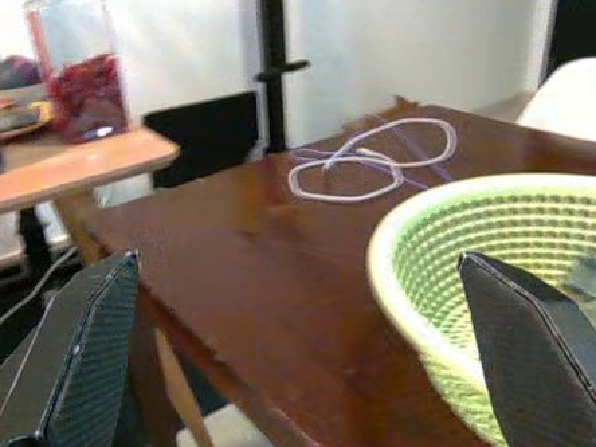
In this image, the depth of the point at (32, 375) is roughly 72mm.
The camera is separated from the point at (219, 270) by 540mm.
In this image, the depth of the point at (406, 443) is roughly 345mm.
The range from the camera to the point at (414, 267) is 397mm.
